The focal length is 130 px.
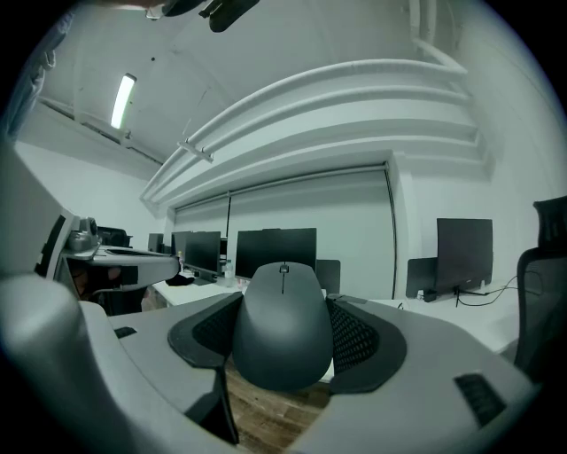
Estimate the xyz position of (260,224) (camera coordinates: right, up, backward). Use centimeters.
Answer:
(-23.7, 2.1, -132.5)

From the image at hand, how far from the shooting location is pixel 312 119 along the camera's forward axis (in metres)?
0.905

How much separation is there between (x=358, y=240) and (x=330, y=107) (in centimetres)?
110.4

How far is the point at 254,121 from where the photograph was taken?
2.724 ft

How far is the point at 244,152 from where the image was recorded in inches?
45.57

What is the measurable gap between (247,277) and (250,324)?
0.752 metres

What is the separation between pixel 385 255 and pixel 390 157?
0.740 m

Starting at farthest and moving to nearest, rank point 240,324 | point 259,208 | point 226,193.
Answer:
point 226,193 → point 259,208 → point 240,324

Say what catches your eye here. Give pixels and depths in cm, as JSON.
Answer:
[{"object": "mouse", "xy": [283, 324], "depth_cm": 6.4}]

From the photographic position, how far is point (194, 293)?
0.693 m

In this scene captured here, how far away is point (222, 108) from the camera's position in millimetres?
1540

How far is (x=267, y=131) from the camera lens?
1083 millimetres

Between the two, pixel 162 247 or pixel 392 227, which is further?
pixel 162 247

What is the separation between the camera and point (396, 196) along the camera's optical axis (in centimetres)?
78.3

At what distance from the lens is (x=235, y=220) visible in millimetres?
1480

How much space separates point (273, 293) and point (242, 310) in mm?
24

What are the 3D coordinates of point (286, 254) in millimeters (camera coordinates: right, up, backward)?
(11, -139, -674)

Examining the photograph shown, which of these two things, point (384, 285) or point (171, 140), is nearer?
point (384, 285)
